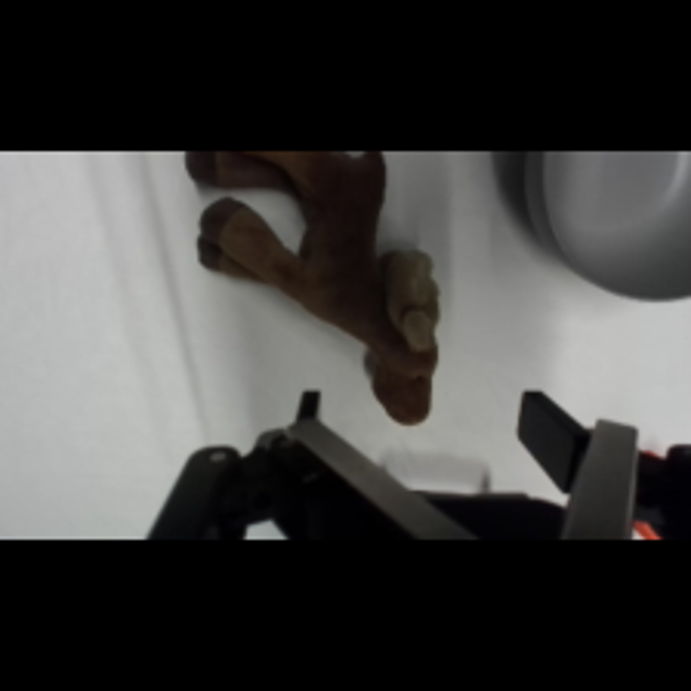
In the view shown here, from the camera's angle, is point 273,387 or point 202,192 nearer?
point 202,192

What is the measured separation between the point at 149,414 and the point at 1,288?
0.138 meters

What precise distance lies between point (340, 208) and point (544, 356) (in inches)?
8.20

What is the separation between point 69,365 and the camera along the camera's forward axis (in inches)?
11.43

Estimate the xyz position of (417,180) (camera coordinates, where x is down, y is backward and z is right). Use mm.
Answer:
(-122, -267, 51)

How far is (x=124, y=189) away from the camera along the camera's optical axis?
0.259m

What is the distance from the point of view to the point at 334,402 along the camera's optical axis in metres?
0.312

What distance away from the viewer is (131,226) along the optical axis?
10.44 inches

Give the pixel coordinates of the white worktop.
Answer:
[94, 340]

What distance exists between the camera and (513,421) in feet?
1.068

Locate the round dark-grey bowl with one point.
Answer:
[609, 217]

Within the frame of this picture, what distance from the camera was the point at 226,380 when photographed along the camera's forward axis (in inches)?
11.86

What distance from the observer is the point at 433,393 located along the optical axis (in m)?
0.314

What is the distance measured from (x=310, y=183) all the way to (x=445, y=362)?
0.564 feet

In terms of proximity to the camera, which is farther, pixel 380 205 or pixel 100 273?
pixel 100 273

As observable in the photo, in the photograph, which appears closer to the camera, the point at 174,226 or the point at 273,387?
the point at 174,226

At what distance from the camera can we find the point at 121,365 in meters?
0.293

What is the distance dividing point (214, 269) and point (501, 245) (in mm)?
213

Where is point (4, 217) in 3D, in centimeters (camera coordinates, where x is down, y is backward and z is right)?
(-9.3, -25.9, -23.8)
